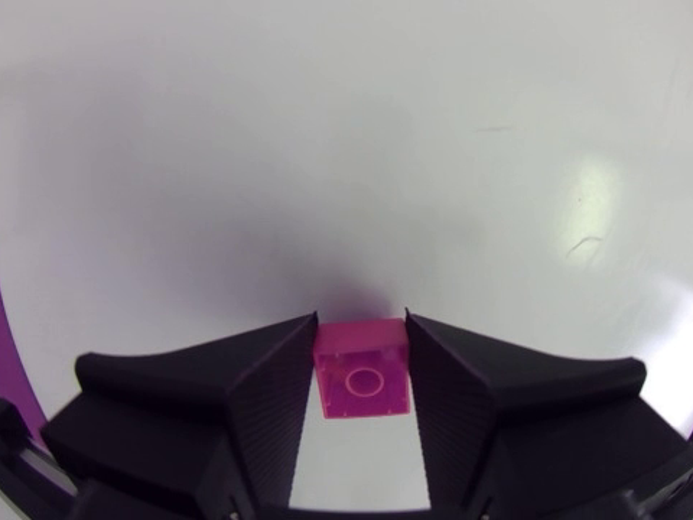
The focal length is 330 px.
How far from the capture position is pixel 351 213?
11.3 cm

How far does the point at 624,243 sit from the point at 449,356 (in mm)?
119

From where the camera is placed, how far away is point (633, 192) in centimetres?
10.3

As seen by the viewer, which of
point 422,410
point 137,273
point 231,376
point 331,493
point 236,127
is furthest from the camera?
point 331,493

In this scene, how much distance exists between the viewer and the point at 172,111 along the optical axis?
0.337ft

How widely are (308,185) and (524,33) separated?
10.2 centimetres

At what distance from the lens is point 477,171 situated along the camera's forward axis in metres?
0.106

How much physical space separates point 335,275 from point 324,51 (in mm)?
80

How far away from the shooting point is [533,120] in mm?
98

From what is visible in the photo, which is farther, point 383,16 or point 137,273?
point 137,273

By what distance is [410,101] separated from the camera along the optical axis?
100mm

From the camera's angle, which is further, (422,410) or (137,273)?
(137,273)

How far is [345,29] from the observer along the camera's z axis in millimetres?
92

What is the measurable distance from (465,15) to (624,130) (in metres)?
0.085

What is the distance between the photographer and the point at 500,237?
11.3 cm

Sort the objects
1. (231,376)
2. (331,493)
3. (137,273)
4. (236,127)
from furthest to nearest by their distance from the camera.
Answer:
(331,493) > (137,273) > (236,127) > (231,376)

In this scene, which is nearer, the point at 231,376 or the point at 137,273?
the point at 231,376

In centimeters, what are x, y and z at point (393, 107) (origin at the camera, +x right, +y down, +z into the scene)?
(1.6, -5.1, 10.0)

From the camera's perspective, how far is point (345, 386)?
102 mm

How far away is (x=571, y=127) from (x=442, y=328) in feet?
0.307

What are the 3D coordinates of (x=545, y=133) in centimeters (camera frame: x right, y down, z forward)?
(7.4, -4.6, 10.0)

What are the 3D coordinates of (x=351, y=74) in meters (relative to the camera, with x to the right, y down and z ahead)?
(0.001, -0.062, 0.097)

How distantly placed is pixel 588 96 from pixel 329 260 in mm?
124
